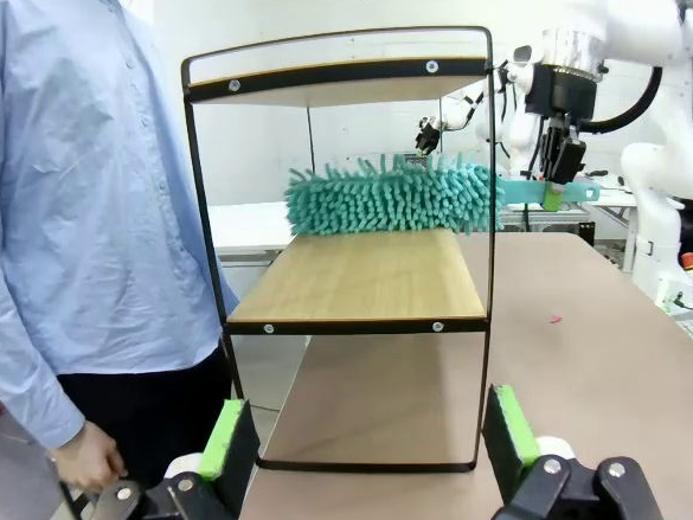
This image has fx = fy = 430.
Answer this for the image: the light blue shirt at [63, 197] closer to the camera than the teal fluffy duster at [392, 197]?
Yes.

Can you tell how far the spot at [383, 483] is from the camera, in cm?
34.4 cm.

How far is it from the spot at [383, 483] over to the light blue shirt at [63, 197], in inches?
16.9 in.

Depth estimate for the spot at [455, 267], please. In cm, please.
38.9 cm.

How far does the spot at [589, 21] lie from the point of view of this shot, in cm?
38.5 cm.

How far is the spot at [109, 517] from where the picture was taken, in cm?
7.4 cm.

